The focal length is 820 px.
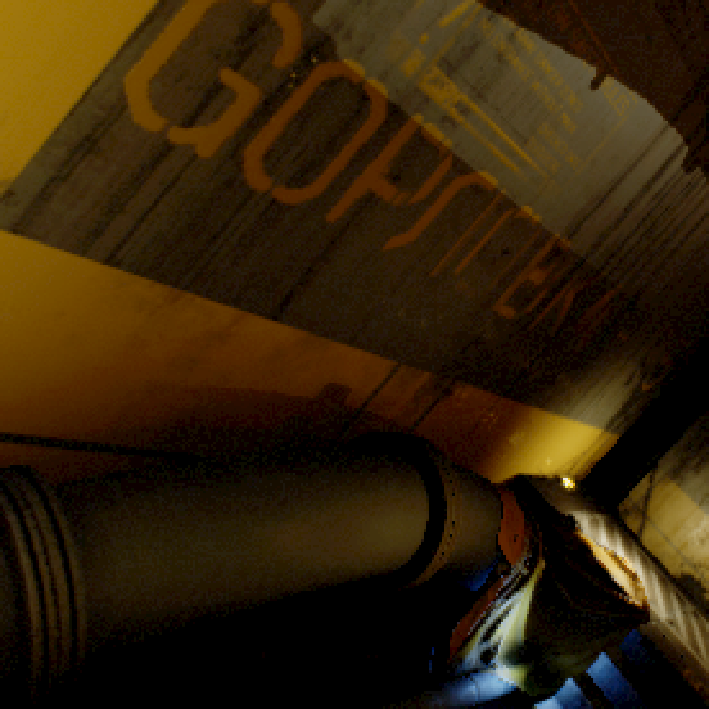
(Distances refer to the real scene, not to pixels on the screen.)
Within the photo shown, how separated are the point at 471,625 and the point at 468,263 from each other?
2767mm

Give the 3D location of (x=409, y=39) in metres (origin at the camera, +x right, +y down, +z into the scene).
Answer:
(0.28, -1.56, 3.98)

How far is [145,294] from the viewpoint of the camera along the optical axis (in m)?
4.28

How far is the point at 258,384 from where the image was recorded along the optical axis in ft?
17.2

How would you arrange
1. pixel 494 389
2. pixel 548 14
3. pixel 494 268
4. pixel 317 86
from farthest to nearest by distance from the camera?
pixel 494 389 → pixel 494 268 → pixel 548 14 → pixel 317 86

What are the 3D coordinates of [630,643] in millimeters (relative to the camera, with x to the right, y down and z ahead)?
(2470, 2560, 7218)

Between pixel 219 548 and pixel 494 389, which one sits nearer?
pixel 219 548

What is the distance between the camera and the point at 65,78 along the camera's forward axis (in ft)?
10.9

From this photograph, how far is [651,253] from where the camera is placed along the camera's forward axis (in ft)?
23.0

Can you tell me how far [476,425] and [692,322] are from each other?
317 cm

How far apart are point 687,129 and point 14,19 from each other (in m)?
4.74

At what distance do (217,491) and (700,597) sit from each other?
23.8 ft

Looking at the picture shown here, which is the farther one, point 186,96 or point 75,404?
point 75,404

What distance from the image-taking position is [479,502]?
5.68 metres

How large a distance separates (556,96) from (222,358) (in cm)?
252

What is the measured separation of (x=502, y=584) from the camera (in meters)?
6.38

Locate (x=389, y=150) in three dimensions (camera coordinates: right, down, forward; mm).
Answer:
(202, -1112, 4435)

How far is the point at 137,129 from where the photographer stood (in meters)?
3.61

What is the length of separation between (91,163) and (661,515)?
8151 millimetres

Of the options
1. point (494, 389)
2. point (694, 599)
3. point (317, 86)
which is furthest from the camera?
point (694, 599)

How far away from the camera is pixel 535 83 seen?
467 cm

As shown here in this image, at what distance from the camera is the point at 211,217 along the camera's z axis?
13.6ft

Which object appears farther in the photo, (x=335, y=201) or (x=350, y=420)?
(x=350, y=420)
